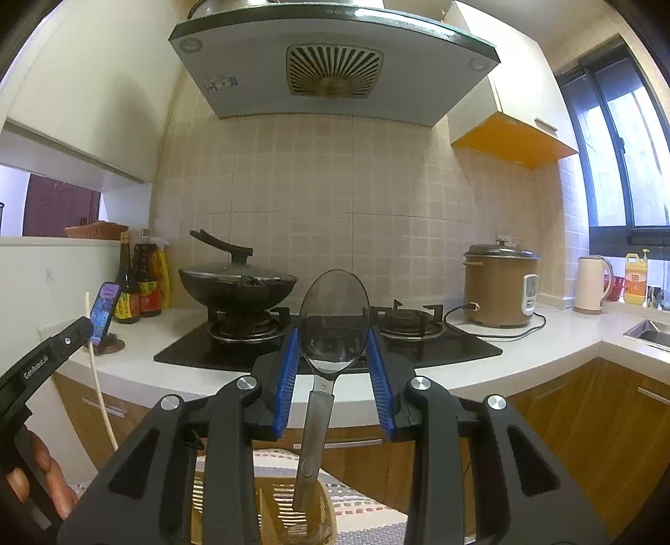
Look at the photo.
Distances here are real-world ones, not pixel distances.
How far from the point at <224, 133> is the point at <282, 443>? Tell me briefly.
=> Around 1019 mm, point to point.
Depth of the point at <238, 63> from the viewer? Tell me briefly.
=> Its depth is about 536 mm.
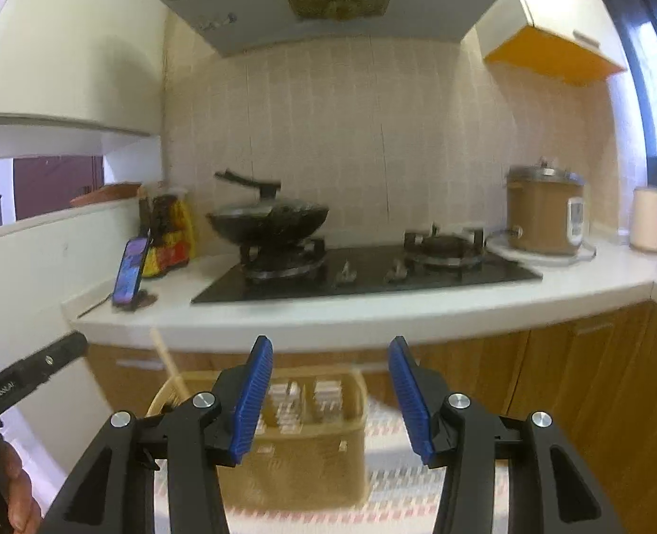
How far from the point at <488, 340> is the point at <340, 525>? Tell me briefly.
=> Around 376 mm, point to point.
Depth of the point at <340, 525> from the viewer? Tell me briefly.
=> Its depth is about 208 mm.
